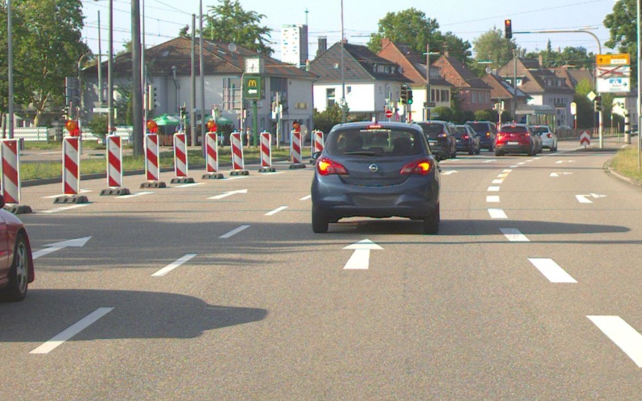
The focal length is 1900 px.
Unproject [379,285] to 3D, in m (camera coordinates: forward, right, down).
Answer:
(17.09, 0.52, 0.76)

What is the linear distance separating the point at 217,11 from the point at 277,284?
5156 cm

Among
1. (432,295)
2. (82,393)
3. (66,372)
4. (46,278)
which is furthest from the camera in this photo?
(46,278)

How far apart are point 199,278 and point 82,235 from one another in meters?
6.56

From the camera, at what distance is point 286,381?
10.9 meters

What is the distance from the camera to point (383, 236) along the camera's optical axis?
23924 millimetres

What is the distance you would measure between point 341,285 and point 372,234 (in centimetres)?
734

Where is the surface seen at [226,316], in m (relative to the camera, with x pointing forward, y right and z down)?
(14.70, -0.72, 0.88)

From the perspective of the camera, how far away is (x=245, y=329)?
1364 cm

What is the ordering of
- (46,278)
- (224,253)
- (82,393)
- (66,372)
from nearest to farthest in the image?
(82,393)
(66,372)
(46,278)
(224,253)

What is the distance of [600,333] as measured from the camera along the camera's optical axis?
13446 millimetres

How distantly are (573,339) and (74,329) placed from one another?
353 cm

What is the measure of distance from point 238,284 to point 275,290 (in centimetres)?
69

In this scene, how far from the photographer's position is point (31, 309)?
1492cm

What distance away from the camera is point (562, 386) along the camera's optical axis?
35.8ft

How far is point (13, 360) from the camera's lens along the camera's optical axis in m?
11.9

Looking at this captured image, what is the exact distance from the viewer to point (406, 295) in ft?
53.3

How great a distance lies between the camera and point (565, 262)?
19.6 m

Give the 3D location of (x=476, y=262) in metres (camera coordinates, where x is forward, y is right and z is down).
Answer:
(19.72, 1.61, 0.64)

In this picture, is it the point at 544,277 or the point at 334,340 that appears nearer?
the point at 334,340

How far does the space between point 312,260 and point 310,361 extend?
27.0 ft

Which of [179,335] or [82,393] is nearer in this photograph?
[82,393]
